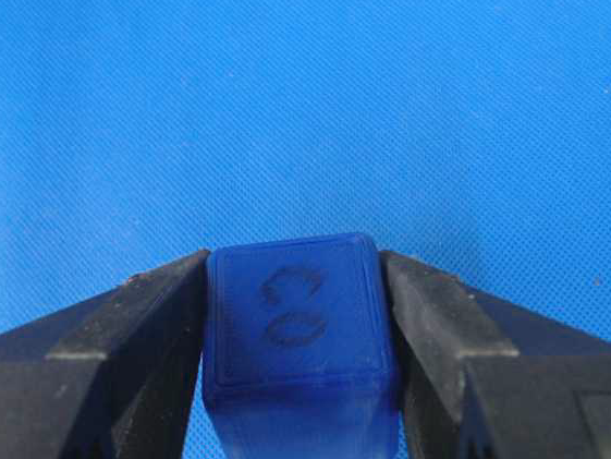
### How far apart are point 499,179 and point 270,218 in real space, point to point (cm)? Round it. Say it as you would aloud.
seven centimetres

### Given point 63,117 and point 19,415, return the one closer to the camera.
point 19,415

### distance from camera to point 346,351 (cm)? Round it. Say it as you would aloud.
thirteen centimetres

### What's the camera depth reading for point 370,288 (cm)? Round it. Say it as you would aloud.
fourteen centimetres

